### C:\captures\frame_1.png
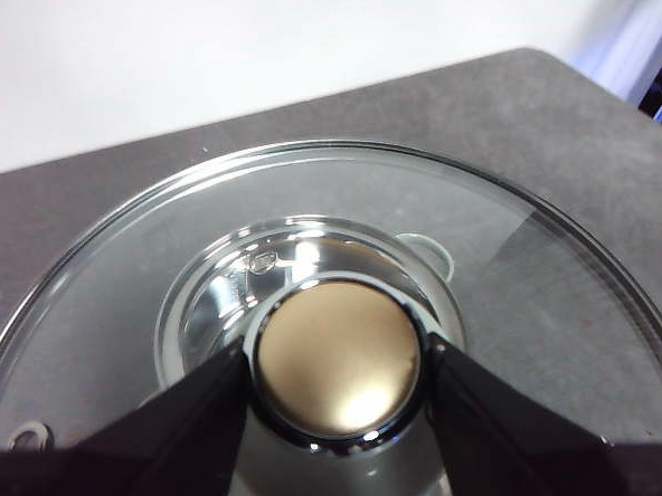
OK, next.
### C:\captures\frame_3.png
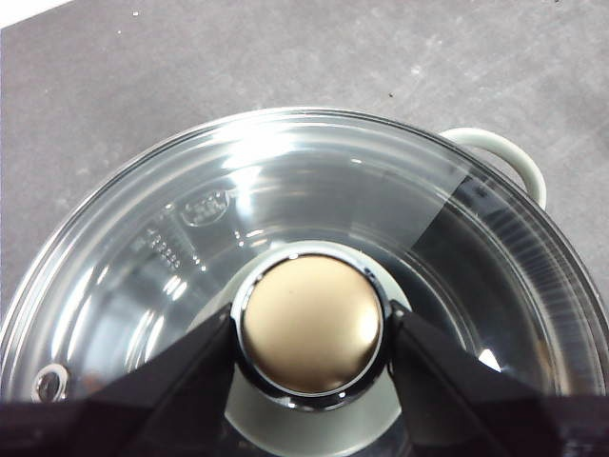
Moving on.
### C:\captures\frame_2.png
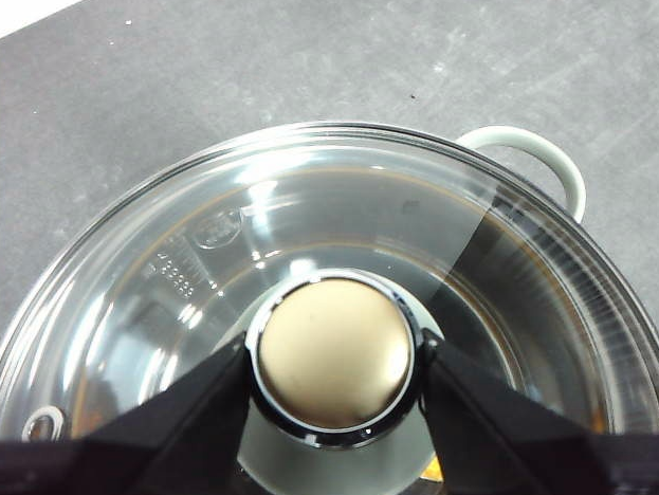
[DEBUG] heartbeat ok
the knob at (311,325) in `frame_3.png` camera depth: 11.1 cm
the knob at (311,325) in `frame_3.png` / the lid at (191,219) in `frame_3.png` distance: 12.6 cm
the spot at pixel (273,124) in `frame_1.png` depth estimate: 78.5 cm
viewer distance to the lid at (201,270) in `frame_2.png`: 21.5 cm
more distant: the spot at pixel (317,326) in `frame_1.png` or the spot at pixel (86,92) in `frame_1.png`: The spot at pixel (86,92) in `frame_1.png`
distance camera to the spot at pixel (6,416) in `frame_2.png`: 16.7 cm
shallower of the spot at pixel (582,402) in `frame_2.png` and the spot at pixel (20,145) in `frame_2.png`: The spot at pixel (582,402) in `frame_2.png`
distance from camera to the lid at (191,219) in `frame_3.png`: 21.8 cm
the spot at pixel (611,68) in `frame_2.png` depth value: 41.2 cm
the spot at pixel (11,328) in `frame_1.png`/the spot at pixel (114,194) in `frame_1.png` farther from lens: The spot at pixel (114,194) in `frame_1.png`
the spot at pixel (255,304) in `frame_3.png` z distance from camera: 11.4 cm
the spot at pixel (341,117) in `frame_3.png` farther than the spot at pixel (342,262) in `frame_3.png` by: 10.2 cm
